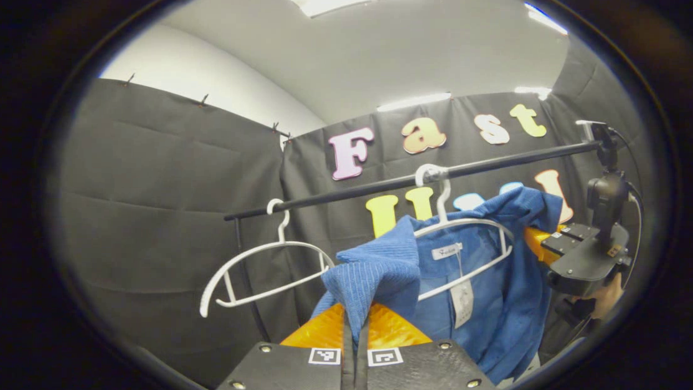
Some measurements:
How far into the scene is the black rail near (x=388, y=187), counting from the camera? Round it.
From where the picture was taken, the black rail near (x=388, y=187) is about 0.31 m away.
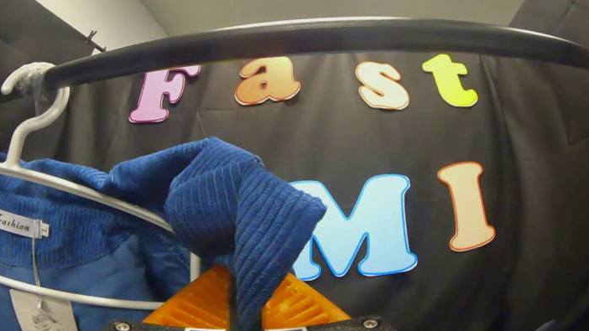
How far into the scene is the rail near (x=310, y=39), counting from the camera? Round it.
From where the picture was taken, the rail near (x=310, y=39) is about 0.10 m away.
